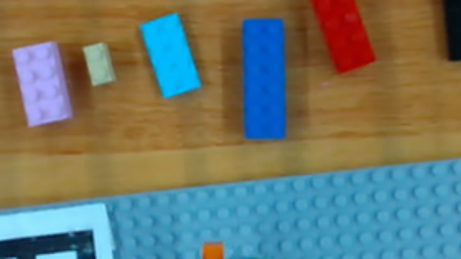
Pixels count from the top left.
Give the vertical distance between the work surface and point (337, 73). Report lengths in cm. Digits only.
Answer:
0.0
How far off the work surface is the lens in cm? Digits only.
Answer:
30.8
